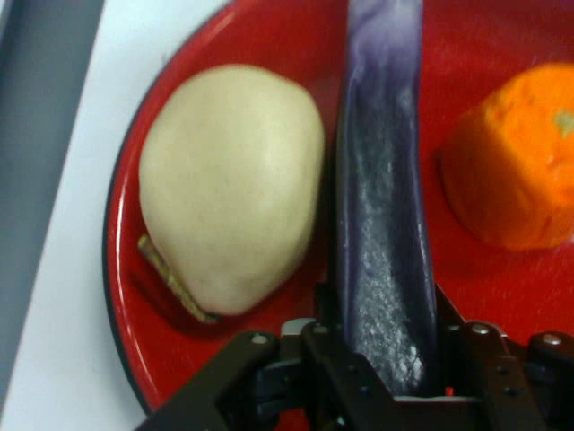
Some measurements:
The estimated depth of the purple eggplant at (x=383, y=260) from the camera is 16.1 centimeters.
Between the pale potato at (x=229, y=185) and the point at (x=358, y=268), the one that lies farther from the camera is the pale potato at (x=229, y=185).
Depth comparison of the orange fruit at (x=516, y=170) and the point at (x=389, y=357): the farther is the orange fruit at (x=516, y=170).
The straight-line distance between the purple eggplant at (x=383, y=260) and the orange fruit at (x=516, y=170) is 6.6 centimeters.
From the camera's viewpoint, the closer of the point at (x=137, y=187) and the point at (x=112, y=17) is the point at (x=137, y=187).
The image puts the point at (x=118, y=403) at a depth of 23.7 centimeters.
